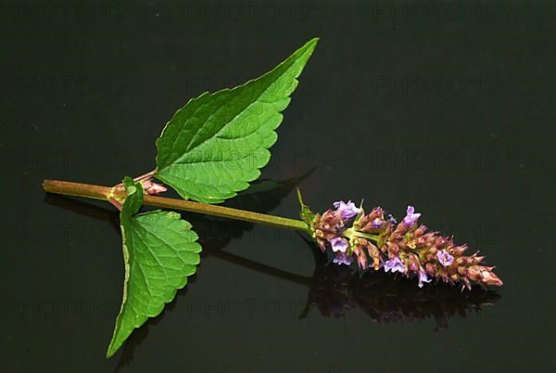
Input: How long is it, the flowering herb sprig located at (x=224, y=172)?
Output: Lengthwise, the flowering herb sprig located at (x=224, y=172) comes in at around 149 millimeters.
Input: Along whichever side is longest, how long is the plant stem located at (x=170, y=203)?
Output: Judging from the image, the plant stem located at (x=170, y=203) is about 90 millimeters long.
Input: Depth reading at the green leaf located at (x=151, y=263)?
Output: The distance between the lens and the green leaf located at (x=151, y=263) is 489 millimeters.
